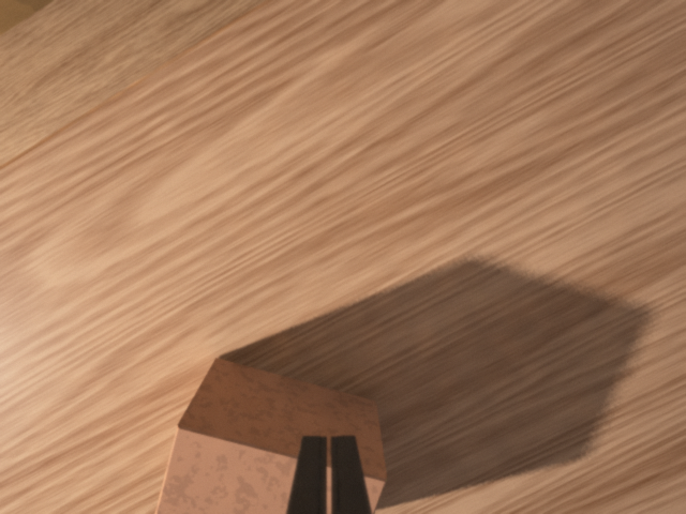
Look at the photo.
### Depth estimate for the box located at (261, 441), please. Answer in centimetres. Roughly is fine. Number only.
18

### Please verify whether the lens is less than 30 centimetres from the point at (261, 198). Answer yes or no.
Yes

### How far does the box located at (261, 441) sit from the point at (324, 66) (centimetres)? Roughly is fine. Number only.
15

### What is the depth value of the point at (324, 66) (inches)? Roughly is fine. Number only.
8

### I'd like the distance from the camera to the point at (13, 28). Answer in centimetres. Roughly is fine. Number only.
76

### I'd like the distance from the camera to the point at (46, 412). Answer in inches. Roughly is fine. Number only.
9

